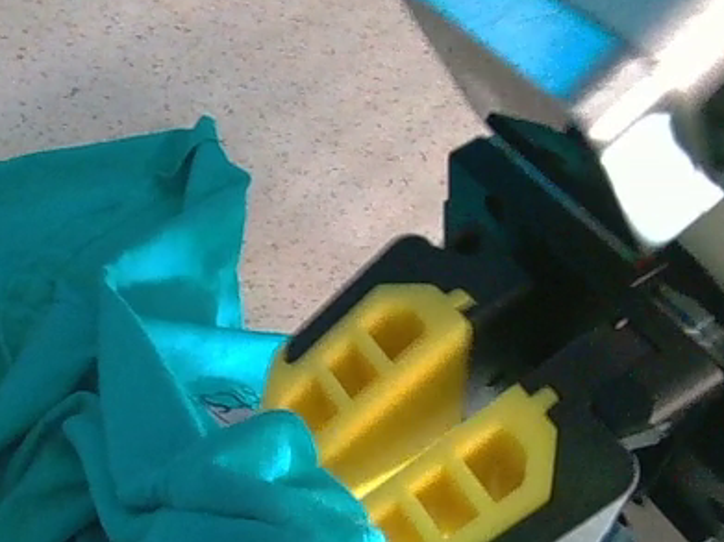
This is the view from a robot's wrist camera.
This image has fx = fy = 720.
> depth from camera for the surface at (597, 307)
13.7 cm.
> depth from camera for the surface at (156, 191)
44.0 cm.
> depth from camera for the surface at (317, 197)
50.0 cm.
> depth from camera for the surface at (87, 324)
34.0 cm.
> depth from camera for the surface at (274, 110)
51.6 cm.
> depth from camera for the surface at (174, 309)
39.6 cm.
